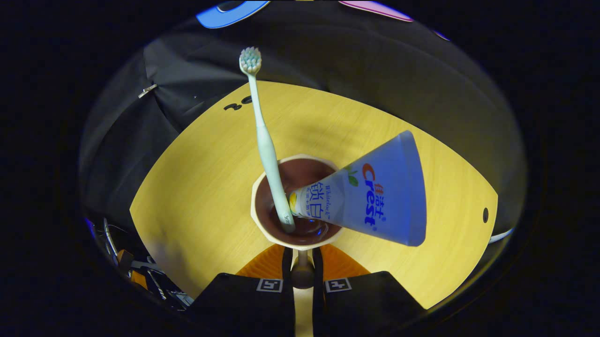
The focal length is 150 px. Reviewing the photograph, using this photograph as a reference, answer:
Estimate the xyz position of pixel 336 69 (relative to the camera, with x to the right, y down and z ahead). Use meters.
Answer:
(0.084, -0.274, 0.269)

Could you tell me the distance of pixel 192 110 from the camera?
0.581 m

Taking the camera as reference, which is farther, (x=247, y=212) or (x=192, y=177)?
(x=192, y=177)

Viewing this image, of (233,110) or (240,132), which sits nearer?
(240,132)

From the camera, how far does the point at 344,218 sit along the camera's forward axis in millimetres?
68

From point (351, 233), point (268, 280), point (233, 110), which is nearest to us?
point (268, 280)

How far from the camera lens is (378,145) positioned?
282 millimetres

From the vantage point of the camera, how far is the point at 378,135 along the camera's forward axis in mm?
294

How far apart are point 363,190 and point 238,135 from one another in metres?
0.350

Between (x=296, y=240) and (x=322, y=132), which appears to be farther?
(x=322, y=132)

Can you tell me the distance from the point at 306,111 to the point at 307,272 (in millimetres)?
375

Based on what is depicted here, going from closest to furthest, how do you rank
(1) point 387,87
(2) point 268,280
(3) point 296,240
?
1. (2) point 268,280
2. (3) point 296,240
3. (1) point 387,87

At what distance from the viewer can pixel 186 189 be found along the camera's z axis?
277 millimetres

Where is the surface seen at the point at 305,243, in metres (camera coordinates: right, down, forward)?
(0.004, 0.059, 0.098)

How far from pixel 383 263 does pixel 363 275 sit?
6.97 inches

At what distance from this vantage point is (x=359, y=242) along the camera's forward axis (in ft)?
0.653

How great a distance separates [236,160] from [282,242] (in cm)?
25.6

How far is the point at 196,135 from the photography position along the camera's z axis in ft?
1.208

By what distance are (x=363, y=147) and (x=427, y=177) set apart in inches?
6.41

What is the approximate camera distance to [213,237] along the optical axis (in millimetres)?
221

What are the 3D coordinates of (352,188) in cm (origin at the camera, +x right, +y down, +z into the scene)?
(2.4, 0.8, 6.7)

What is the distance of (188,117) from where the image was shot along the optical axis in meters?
0.607

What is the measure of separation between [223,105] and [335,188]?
1.763 feet
